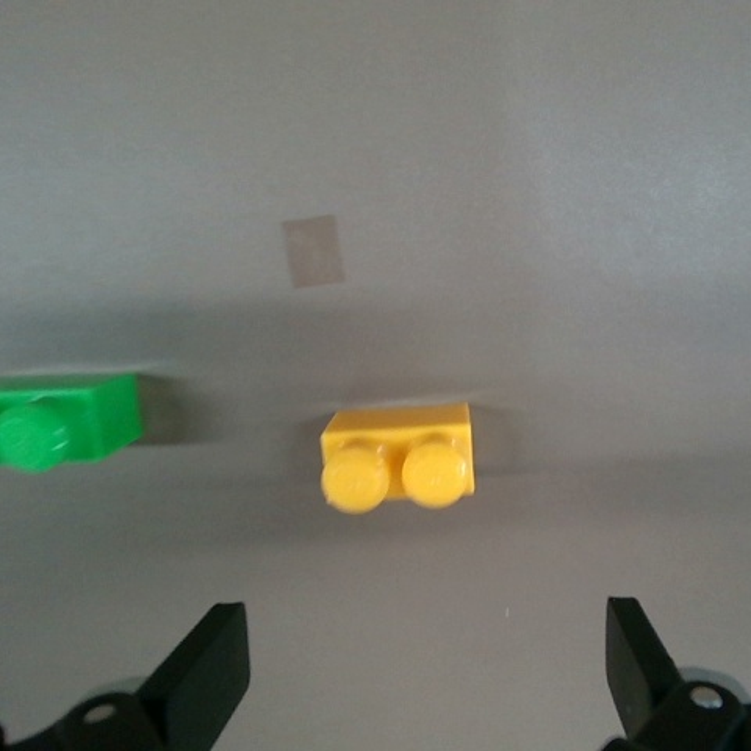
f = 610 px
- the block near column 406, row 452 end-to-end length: 0.059 metres
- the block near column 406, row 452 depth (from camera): 0.252 metres
